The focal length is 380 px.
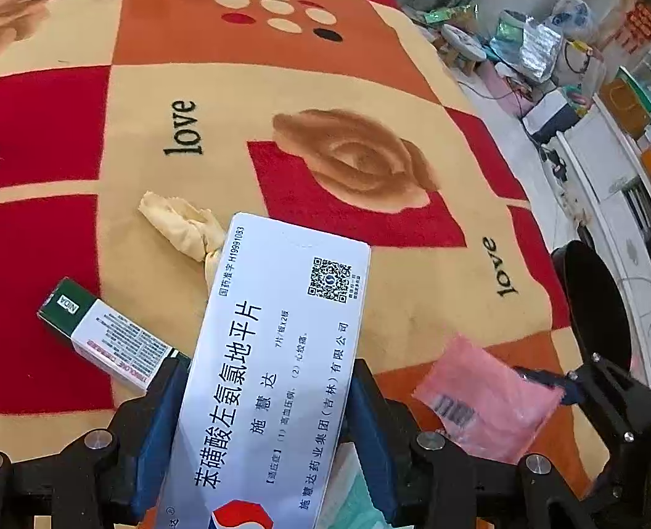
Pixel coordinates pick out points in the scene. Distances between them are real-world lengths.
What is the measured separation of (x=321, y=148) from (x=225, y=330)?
8.10 inches

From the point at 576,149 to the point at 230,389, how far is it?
203.6 centimetres

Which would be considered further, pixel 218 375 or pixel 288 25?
pixel 288 25

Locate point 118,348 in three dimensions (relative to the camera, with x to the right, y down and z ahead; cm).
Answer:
(-8.8, 3.6, 14.4)

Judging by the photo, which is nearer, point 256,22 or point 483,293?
point 483,293

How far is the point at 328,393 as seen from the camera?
4.06 inches

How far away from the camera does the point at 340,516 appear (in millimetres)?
144

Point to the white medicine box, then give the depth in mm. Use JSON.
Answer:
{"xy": [269, 404], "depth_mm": 98}

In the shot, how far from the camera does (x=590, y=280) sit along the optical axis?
0.464 metres

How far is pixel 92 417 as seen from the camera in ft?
0.463

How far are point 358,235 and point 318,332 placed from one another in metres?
0.152

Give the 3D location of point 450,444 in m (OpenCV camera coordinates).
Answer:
(0.031, 0.042, 0.080)

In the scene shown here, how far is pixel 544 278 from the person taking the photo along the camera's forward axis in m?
0.329

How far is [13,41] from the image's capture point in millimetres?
212

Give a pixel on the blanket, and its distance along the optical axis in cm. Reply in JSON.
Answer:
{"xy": [170, 36], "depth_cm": 27.8}

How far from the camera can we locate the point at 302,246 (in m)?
0.115

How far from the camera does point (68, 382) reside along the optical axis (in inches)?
5.61

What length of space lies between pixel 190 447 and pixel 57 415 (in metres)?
0.100

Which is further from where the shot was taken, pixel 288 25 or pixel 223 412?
pixel 288 25
